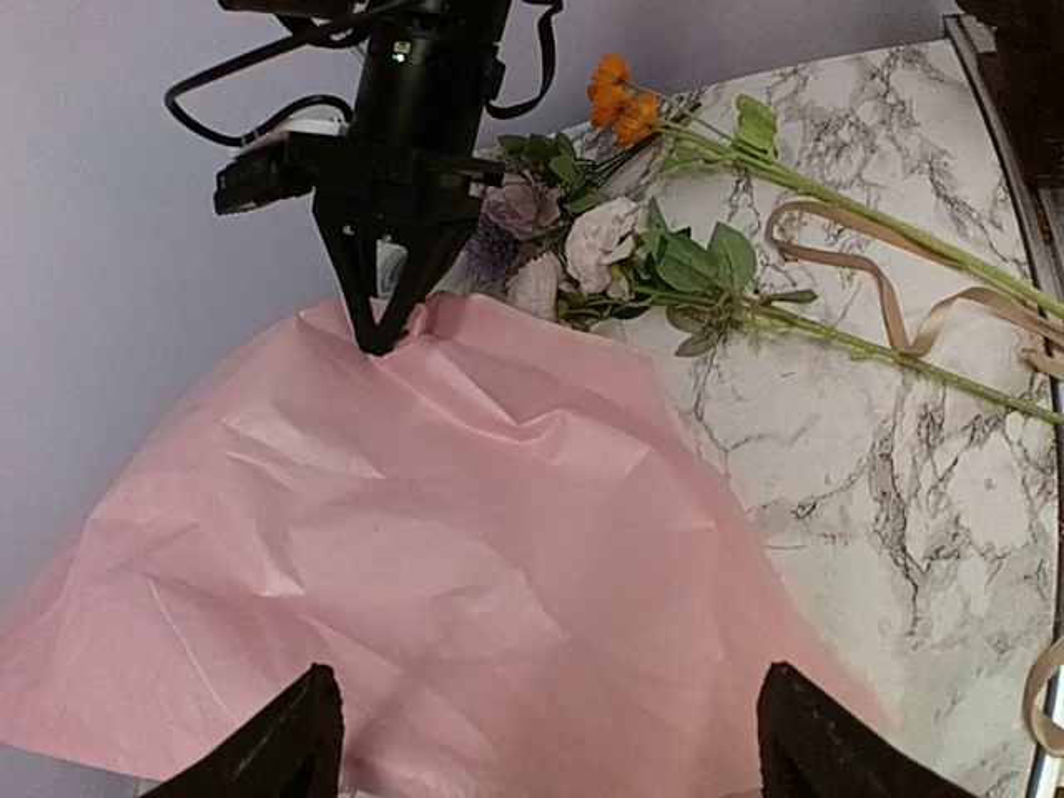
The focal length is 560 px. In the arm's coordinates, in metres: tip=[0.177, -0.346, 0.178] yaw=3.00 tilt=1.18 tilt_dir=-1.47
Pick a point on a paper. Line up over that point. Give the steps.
Paper: pixel (474, 519)
Spot straight below the gripper: (750, 740)
Gap right in the picture ≈ -0.070 m
Gap up in the picture ≈ 0.086 m
Picture right, in the arm's axes = (cos(yaw), sin(yaw)) = (cos(3.00), sin(3.00)) = (-0.990, 0.141)
Picture up, in the arm's axes = (-sin(yaw), cos(yaw)) = (-0.141, -0.990)
Move = gap right * picture right + gap up * picture up = -0.070 * (-0.990, 0.141) + 0.086 * (-0.141, -0.990) = (0.057, -0.095) m
Target = tip + move = (0.177, -0.346) + (0.057, -0.095) = (0.234, -0.441) m
Length of the move = sqrt(0.057^2 + (-0.095)^2) = 0.111 m
Lined up before the move (within 0.02 m)? 0.111 >= 0.02, so no
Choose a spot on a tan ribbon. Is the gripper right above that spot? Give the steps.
Tan ribbon: pixel (999, 303)
Spot straight below the gripper: (750, 740)
Gap right in the picture ≈ 0.194 m
Gap up in the picture ≈ 0.175 m
Picture right, in the arm's axes = (cos(yaw), sin(yaw)) = (cos(3.00), sin(3.00)) = (-0.990, 0.141)
Picture up, in the arm's axes = (-sin(yaw), cos(yaw)) = (-0.141, -0.990)
Move = gap right * picture right + gap up * picture up = 0.194 * (-0.990, 0.141) + 0.175 * (-0.141, -0.990) = (-0.217, -0.146) m
Target = tip + move = (0.177, -0.346) + (-0.217, -0.146) = (-0.040, -0.492) m
Length of the move = sqrt((-0.217)^2 + (-0.146)^2) = 0.262 m
Lined up (within 0.02 m)? 0.262 >= 0.02, so no
